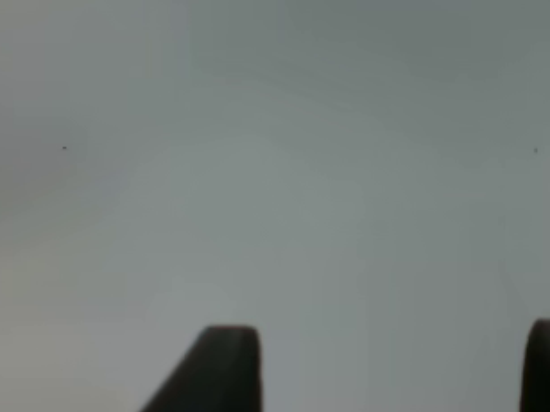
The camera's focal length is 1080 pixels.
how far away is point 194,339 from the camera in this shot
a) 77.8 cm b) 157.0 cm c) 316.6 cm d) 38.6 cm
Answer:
d)
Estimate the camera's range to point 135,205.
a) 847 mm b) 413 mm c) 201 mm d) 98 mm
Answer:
b)
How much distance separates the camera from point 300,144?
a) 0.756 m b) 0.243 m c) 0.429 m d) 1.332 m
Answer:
c)
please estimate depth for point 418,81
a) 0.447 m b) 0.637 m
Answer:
a)
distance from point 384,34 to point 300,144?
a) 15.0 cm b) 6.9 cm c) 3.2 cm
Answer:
b)
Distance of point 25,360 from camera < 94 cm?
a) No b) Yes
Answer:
b)
